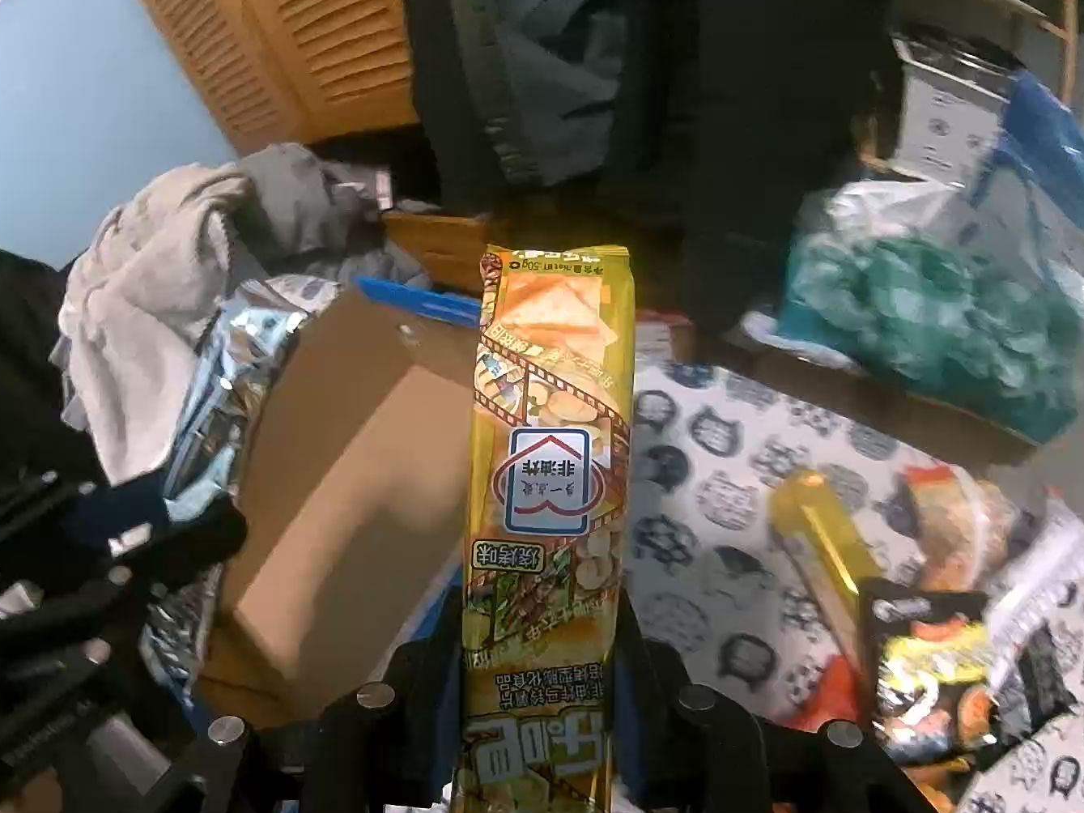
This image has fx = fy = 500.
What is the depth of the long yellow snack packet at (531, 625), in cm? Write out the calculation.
Real size ≈ 3.0 cm
Edges: (463, 621), (613, 630)
Size in pixels = √((613 − 463)² + (630 − 621)²) = 150 px
Depth = focal length × real size ÷ size in pixels = 500 × 3.0 ÷ 150 = 10.0 cm
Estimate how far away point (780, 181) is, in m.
0.311
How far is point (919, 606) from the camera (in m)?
0.197
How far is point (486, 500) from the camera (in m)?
0.104
